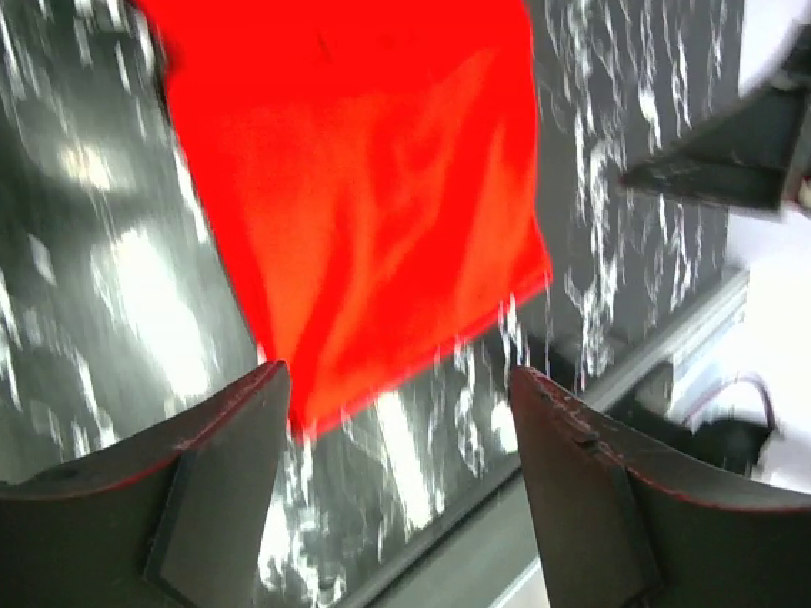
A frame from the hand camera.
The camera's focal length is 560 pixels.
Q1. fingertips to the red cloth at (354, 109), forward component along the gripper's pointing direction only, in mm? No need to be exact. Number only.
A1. 181

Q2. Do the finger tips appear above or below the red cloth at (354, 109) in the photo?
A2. below

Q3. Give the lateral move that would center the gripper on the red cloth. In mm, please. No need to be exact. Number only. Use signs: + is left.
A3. 26

